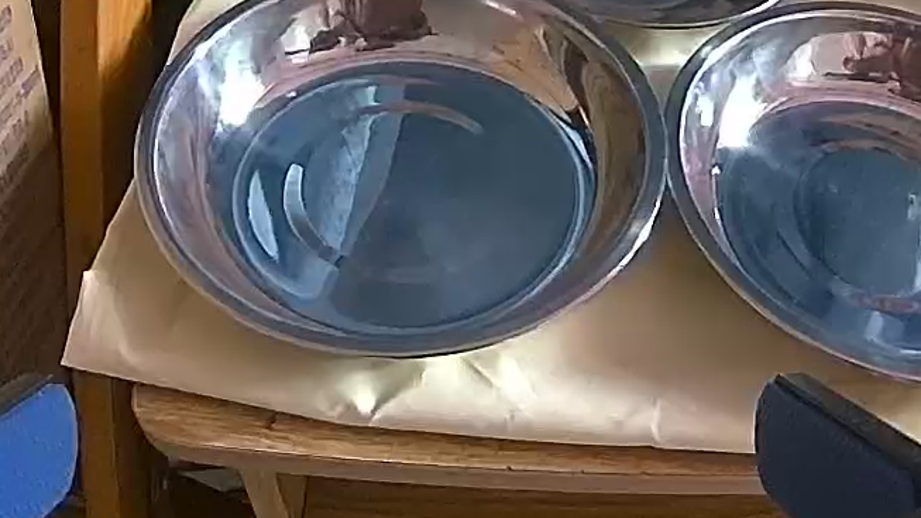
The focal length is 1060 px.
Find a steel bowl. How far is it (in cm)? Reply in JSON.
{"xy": [375, 160], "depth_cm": 36.2}
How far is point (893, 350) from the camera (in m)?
0.296
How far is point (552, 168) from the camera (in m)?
0.356
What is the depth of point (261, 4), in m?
0.383
